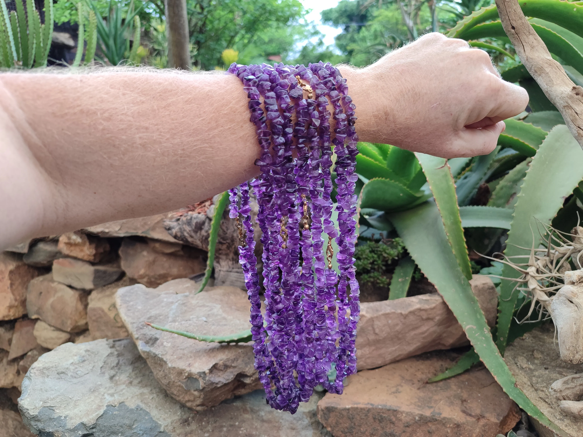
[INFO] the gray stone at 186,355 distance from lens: 0.903 m
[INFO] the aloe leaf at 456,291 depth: 0.868 m
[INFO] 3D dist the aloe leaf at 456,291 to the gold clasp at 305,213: 0.326 m
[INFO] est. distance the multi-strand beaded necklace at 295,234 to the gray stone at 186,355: 0.365 m
